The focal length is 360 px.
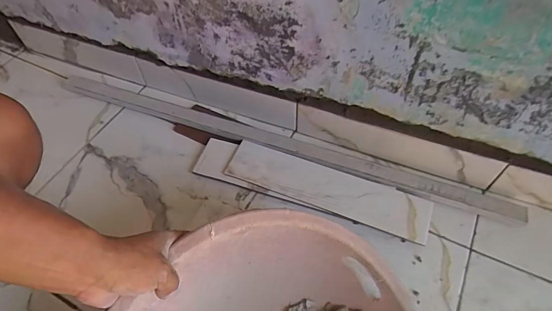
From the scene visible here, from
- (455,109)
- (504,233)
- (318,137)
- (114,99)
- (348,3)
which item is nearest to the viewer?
(348,3)

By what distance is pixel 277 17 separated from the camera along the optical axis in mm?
593

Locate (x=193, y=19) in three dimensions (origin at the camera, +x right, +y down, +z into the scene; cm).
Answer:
(-15.9, -26.2, 69.0)

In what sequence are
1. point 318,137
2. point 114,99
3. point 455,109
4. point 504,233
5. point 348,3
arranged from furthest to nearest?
point 114,99
point 318,137
point 504,233
point 455,109
point 348,3

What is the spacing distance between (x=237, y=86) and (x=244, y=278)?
414 millimetres

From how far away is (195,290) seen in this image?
0.535 m

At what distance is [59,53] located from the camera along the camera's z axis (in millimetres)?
997

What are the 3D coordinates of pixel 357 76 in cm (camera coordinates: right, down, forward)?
(14.2, -13.6, 61.8)

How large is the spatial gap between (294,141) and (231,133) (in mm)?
143

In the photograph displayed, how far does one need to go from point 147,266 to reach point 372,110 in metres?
0.480

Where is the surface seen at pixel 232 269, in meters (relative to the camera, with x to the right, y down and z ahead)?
(-0.067, 0.174, 0.547)

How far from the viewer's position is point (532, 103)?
0.524 m

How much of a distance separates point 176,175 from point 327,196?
31.9 centimetres

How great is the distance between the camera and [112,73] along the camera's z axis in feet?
3.118

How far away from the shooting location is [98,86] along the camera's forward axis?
906 mm

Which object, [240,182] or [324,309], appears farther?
[240,182]

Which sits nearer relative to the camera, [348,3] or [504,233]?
[348,3]

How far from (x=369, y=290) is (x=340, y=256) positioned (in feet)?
0.216

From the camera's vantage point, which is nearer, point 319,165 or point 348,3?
point 348,3

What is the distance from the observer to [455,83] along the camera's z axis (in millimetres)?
549

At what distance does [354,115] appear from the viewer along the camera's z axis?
27.59 inches

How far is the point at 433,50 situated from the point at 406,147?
9.01 inches

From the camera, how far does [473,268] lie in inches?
24.69
